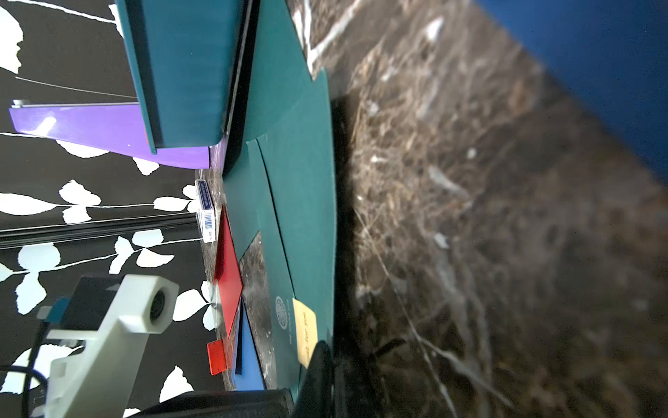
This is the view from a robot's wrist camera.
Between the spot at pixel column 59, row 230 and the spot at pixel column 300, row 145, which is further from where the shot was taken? spot at pixel column 59, row 230
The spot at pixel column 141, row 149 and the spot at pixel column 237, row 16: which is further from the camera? spot at pixel column 141, row 149
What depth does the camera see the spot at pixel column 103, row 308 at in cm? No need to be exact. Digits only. 14
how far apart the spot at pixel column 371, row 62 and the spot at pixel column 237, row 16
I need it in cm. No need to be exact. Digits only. 13
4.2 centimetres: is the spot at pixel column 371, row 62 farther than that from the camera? yes
